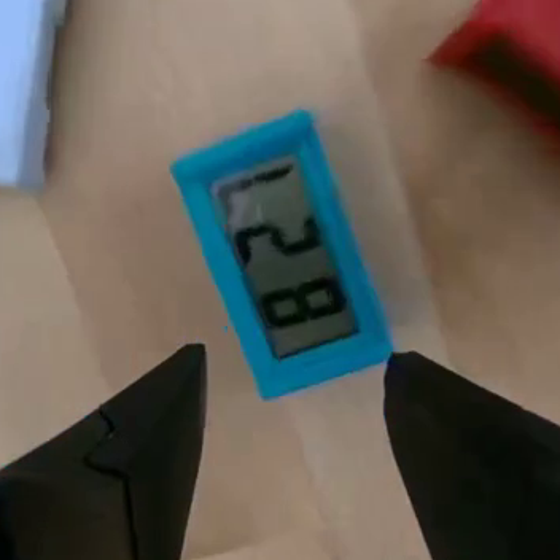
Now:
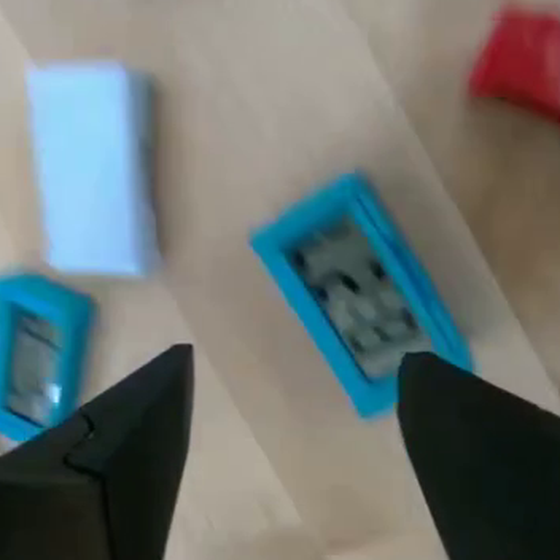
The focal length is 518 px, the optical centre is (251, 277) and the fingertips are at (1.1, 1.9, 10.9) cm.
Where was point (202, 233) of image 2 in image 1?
[105, 153]
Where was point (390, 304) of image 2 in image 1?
[318, 270]
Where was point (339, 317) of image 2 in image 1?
[258, 277]
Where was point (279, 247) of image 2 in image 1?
[204, 179]
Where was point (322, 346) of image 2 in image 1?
[231, 308]
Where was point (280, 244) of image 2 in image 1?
[206, 176]
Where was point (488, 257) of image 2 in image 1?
[421, 239]
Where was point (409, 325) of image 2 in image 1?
[335, 298]
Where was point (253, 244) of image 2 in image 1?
[174, 170]
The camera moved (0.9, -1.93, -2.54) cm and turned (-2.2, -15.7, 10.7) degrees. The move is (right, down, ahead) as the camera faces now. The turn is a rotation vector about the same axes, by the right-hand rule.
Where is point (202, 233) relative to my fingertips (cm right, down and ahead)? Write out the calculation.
Match in image 1: (105, 153)
Lens distortion: small
Without the rotation = (105, 153) rotated by (2.2, 15.7, -10.7) degrees = (228, 153)
Shift in y = 153 - 233 = -80 px
Pixels from centre = 153 - 277 = -124 px
Depth = (focal length * move down - pixels from centre * move ahead) / shift = (518 * (-1.93) - (-124) * (-2.54)) / (-80) = (-999.74 - 314.96) / (-80) = -1314.7 / (-80) = 16.4 cm
Right of the camera = (x - centre x) * depth / focal length = (202 - 251) * 16.4 / 518 = -1.6 cm
Down from the camera = (y - centre y) * depth / focal length = (233 - 277) * 16.4 / 518 = -1.4 cm
From the fingertips = (right, down, depth) - fingertips = (-1.6, -1.4, 16.4) - (1.1, 1.9, 10.9) = (-2.7, -3.3, 5.5) cm
If I closed now, would that point be between the fingertips? no
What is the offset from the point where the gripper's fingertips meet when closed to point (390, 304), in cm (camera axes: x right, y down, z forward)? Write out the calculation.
Match in image 1: (318, 270)
Lens distortion: small
Without the rotation = (318, 270) rotated by (2.2, 15.7, -10.7) degrees = (466, 221)
Shift in y = 221 - 304 = -83 px
Pixels from centre = 221 - 277 = -56 px
Depth = (focal length * move down - pixels from centre * move ahead) / shift = (518 * (-1.93) - (-56) * (-2.54)) / (-83) = (-999.74 - 142.24) / (-83) = -1141.98 / (-83) = 13.8 cm
Right of the camera = (x - centre x) * depth / focal length = (390 - 251) * 13.8 / 518 = 3.7 cm
Down from the camera = (y - centre y) * depth / focal length = (304 - 277) * 13.8 / 518 = 0.7 cm
From the fingertips = (right, down, depth) - fingertips = (3.7, 0.7, 13.8) - (1.1, 1.9, 10.9) = (2.6, -1.2, 2.9) cm
If I closed now, would that point be between the fingertips? no
